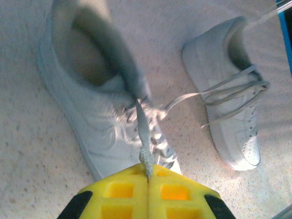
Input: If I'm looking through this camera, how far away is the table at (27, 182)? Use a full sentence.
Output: From where the picture was taken, the table at (27, 182) is about 7.6 in away.
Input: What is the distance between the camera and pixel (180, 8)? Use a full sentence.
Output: Pixel (180, 8) appears at a camera distance of 14.7 in.
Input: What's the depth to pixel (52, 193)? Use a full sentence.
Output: The camera is separated from pixel (52, 193) by 8.0 in.
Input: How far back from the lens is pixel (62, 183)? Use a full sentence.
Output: In camera coordinates, pixel (62, 183) has a depth of 8.3 in.
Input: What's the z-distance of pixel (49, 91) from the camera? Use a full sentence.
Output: The distance from the camera to pixel (49, 91) is 8.5 in.
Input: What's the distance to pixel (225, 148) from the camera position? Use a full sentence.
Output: The camera depth at pixel (225, 148) is 13.1 in.
